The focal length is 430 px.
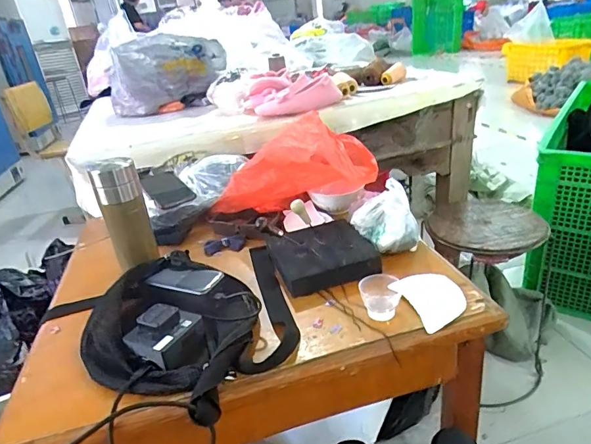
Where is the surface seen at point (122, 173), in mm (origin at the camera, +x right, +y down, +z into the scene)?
(-261, -73, 658)

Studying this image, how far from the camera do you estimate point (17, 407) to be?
1.671 ft

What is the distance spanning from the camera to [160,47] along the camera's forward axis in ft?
3.81

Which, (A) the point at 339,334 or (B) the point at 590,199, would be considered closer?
(A) the point at 339,334

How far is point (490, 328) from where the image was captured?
1.816 feet

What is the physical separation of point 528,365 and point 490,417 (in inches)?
8.61

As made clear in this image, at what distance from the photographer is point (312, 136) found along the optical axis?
794mm

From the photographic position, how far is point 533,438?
1.00 metres

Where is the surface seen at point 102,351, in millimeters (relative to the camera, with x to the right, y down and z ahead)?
(-243, 164, 548)

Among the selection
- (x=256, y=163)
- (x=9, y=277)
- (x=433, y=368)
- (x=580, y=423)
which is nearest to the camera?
(x=433, y=368)

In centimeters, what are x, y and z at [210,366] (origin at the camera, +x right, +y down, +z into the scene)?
(-9.8, 16.7, 50.0)

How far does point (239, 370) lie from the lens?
0.51m

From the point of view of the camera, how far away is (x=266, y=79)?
108.9 cm

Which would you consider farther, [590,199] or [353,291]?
[590,199]

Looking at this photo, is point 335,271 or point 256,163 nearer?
point 335,271

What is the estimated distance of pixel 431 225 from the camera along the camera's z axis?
1047mm

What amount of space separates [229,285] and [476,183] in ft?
5.48

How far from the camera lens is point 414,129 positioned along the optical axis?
1151 millimetres

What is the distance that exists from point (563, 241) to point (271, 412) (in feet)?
3.66

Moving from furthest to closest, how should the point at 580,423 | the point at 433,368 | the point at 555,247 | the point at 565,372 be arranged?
the point at 555,247, the point at 565,372, the point at 580,423, the point at 433,368

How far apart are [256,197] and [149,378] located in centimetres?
41.3

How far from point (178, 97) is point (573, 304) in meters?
1.34

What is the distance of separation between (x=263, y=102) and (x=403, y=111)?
37.1 centimetres
